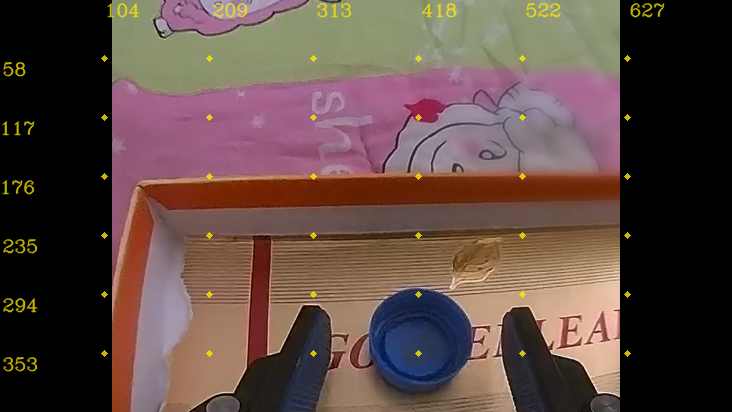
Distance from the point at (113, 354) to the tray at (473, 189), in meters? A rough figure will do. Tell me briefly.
That's roughly 0.12 m.
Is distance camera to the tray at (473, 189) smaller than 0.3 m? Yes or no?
yes
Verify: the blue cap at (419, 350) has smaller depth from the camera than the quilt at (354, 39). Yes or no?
yes
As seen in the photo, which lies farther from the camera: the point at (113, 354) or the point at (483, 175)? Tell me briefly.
I'd go with the point at (483, 175).
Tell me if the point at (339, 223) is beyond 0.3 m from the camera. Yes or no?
no
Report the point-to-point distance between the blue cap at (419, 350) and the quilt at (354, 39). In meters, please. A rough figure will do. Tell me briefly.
roughly 0.17 m
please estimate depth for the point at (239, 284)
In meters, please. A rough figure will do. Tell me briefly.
0.15 m.
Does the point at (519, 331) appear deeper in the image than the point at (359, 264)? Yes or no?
no
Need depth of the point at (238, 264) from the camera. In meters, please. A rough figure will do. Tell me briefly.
About 0.16 m.
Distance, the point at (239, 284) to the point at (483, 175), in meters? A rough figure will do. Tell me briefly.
0.09 m
